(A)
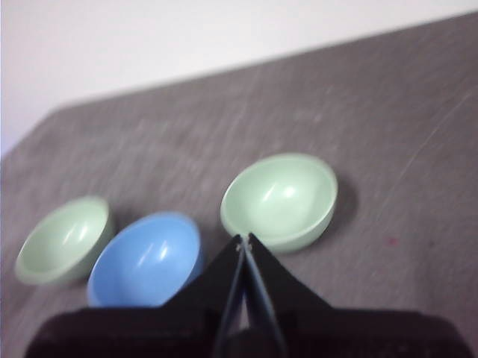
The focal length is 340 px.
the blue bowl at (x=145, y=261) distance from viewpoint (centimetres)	43.9
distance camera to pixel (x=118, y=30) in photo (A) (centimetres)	78.0
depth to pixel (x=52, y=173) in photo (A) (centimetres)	72.3
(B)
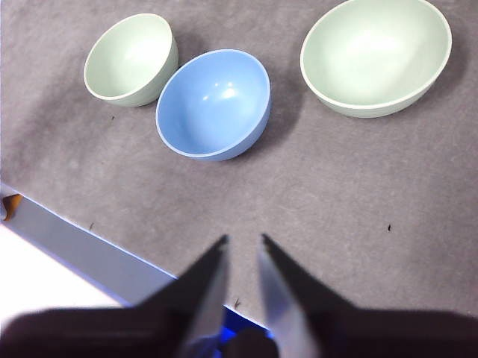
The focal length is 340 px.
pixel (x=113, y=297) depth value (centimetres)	39.4
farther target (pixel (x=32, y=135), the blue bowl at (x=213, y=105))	pixel (x=32, y=135)
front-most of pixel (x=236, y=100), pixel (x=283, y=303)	pixel (x=283, y=303)
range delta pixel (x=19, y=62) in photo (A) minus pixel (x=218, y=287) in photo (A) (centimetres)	81.1
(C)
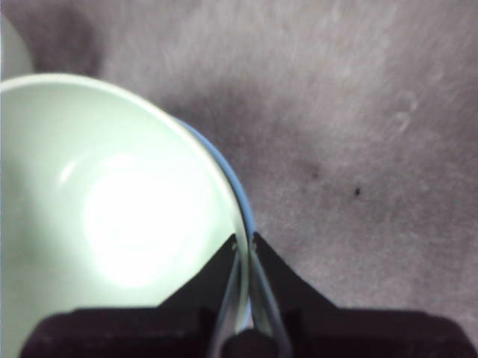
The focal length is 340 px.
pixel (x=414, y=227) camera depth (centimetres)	17.7
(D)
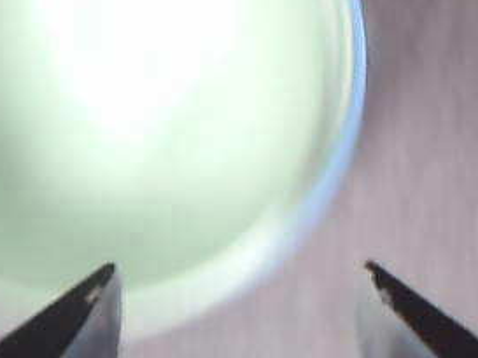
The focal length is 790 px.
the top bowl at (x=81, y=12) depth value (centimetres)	25.1
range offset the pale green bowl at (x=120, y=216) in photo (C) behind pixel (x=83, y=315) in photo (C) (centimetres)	10.9
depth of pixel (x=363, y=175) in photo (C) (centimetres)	18.5
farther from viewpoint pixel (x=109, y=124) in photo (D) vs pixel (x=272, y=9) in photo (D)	pixel (x=109, y=124) in photo (D)
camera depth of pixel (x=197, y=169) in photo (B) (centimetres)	41.2
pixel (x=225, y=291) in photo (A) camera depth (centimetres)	8.7
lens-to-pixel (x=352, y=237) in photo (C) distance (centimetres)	18.2
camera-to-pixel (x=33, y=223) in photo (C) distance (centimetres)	15.8
